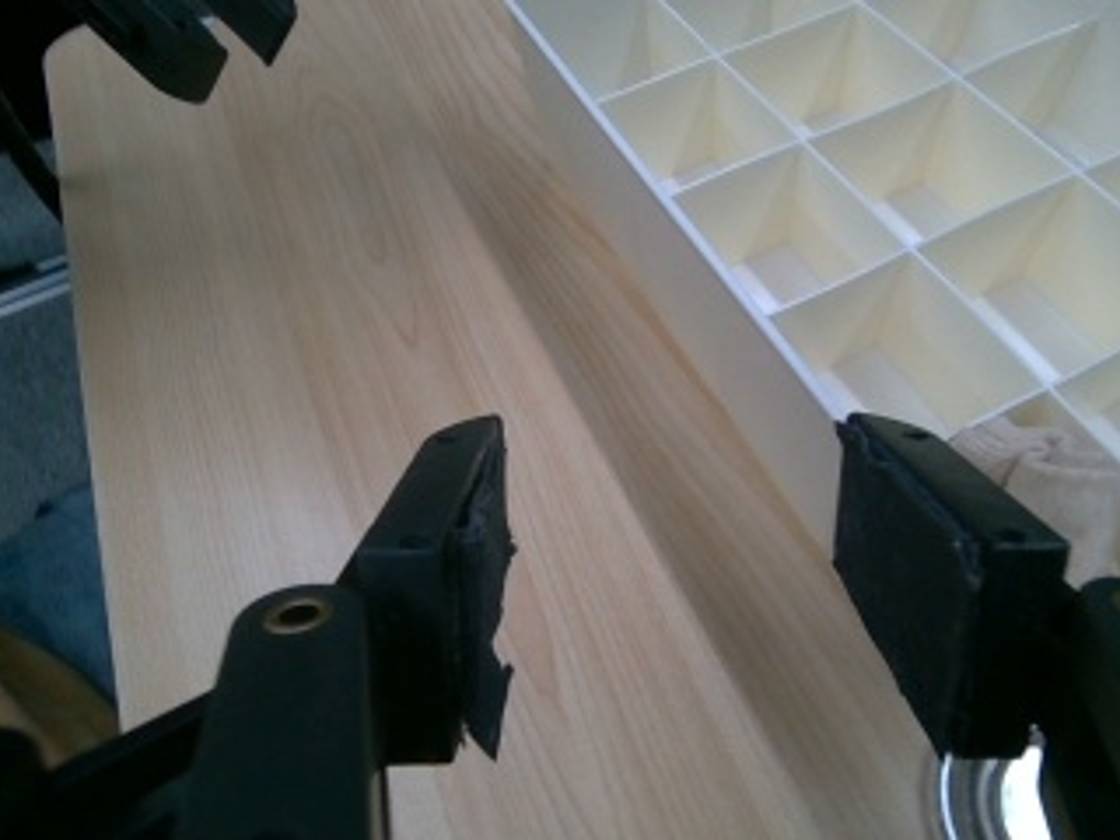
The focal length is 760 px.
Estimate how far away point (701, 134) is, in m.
0.307
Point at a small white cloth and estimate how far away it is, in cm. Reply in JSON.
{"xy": [1058, 477], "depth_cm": 17.4}
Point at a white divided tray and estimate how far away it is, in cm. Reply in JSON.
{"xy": [1037, 232], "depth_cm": 25.5}
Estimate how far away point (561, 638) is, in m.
0.228
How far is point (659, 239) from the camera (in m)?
0.228
